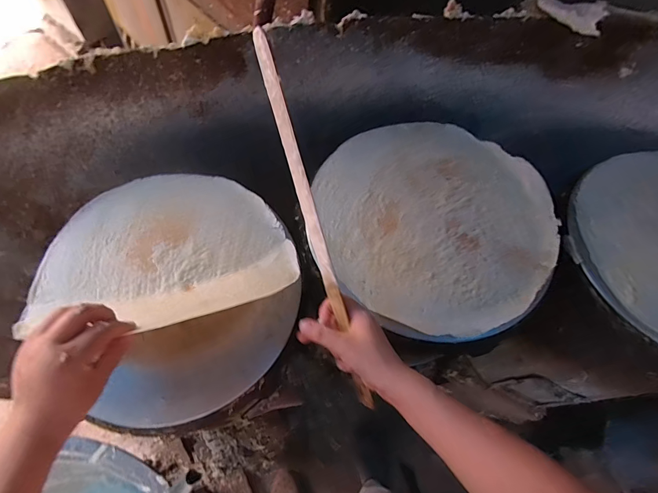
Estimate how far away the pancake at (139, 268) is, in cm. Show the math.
Endpoints: (12, 326), (295, 246)
Real span ≈ 40.2 cm
Apparent span = √((295 - 12)² + (326 - 246)²) = 294 px
Focal length ≈ 370 px
Depth = focal length · real span / apparent span = 370 · 40.2 / 294 = 50.6 cm
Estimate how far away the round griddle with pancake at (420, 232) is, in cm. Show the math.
Endpoints: (320, 222), (559, 222)
Real span ≈ 36.8 cm
Apparent span = 559 - 320 = 239 px
Depth = focal length · real span / apparent span = 370 · 36.8 / 239 = 57.0 cm
